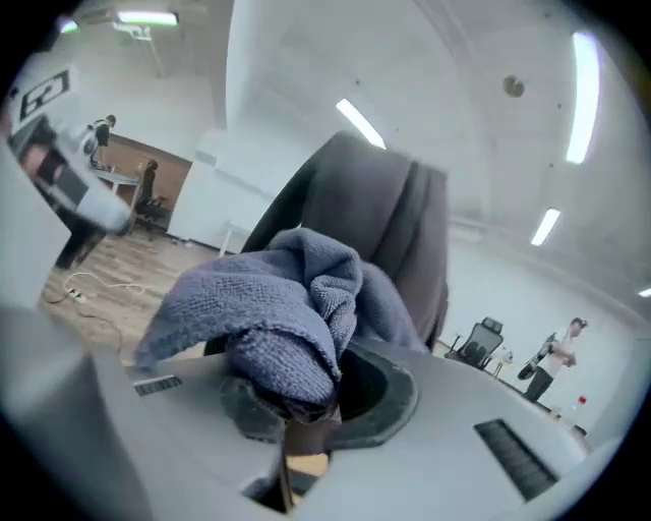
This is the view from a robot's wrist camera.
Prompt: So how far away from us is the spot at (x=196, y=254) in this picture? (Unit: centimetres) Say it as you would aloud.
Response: Two hundred twenty-one centimetres.

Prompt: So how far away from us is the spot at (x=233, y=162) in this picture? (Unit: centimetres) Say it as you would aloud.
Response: Two hundred thirty-six centimetres.

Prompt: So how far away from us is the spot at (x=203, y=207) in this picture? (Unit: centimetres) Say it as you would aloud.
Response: Two hundred forty centimetres.

